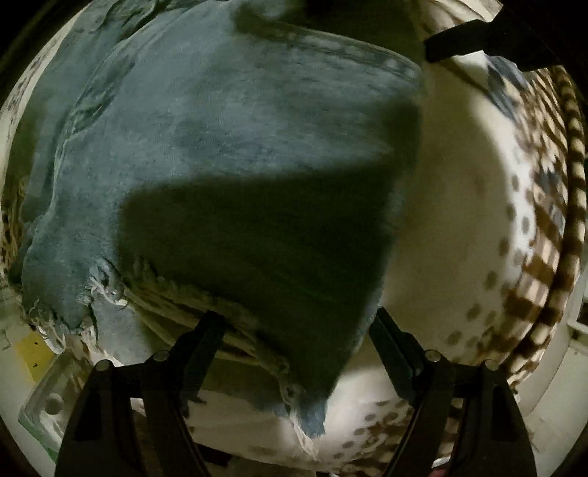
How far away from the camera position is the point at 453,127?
89 millimetres

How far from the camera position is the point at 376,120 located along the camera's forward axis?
3.43 inches

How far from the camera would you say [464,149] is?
9.3 centimetres

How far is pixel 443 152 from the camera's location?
0.322 feet

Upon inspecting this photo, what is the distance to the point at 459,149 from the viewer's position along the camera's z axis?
0.09 meters

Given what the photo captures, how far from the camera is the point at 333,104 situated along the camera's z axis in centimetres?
8.5

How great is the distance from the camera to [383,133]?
3.52 inches
